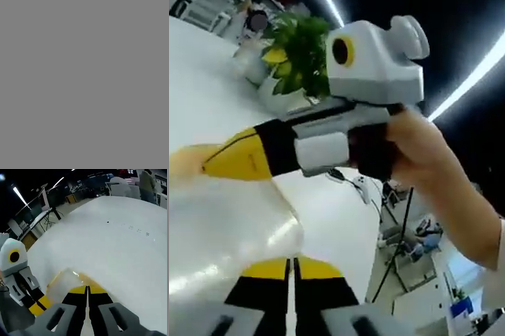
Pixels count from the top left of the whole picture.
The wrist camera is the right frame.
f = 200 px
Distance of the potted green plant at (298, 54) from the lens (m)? Roughly 0.44 metres
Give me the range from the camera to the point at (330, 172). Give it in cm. Roughly 63 centimetres
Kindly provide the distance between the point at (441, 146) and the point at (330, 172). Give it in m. Roughly 0.49 metres
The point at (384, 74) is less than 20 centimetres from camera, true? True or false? True
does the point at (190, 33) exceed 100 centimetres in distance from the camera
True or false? False
